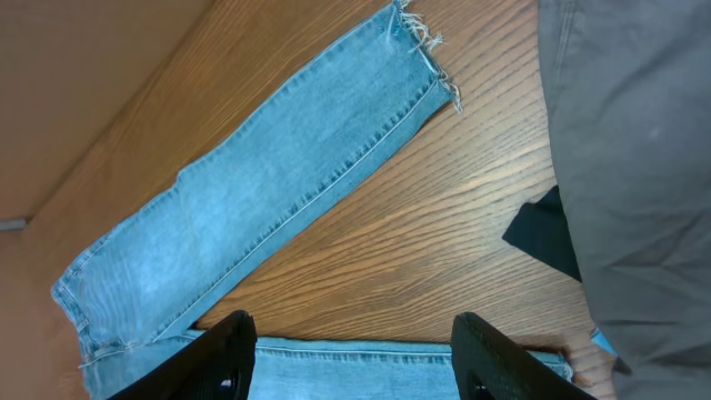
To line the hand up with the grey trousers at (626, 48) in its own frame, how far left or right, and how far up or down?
20.1 centimetres right, 6.3 centimetres up

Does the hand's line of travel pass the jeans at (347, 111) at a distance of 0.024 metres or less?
yes

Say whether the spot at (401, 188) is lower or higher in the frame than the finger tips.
higher

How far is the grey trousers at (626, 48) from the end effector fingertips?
about 30.2 centimetres

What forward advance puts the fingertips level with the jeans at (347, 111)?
about 33.4 centimetres

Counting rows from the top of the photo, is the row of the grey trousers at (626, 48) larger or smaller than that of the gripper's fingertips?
smaller

